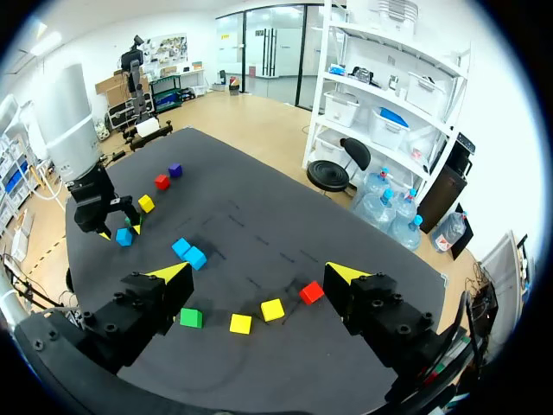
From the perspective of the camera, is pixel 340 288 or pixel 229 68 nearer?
pixel 340 288

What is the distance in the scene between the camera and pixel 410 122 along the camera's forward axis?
3.699ft

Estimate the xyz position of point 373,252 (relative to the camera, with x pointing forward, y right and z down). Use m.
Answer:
(0.365, 0.258, 0.122)

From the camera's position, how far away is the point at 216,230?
394mm

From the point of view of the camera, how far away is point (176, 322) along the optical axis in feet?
0.801

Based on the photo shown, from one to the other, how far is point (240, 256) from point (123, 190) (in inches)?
17.55

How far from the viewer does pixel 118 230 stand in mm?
332

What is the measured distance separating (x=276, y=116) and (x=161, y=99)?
7.778 feet

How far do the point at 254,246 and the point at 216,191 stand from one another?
0.193m

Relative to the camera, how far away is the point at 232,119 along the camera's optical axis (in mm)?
2580

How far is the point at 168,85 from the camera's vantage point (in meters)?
2.945

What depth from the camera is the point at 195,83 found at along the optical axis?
11.378ft

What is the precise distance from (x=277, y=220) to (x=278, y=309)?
0.210 m

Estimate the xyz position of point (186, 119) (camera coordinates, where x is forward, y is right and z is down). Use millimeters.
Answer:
(2617, -1296, -1352)

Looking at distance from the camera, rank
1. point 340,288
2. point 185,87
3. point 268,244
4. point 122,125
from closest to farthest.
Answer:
point 340,288 < point 268,244 < point 122,125 < point 185,87

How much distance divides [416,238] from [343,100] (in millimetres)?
1095

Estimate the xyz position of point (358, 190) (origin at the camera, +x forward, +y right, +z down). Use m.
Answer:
(1.287, 0.726, -0.083)

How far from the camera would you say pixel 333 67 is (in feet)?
3.349

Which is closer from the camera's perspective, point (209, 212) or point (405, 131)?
point (209, 212)

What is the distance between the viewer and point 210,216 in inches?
16.48

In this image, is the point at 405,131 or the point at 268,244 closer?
the point at 268,244

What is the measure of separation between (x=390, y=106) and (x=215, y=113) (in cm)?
259.2

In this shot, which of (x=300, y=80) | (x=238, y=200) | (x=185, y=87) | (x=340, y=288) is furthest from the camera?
(x=185, y=87)
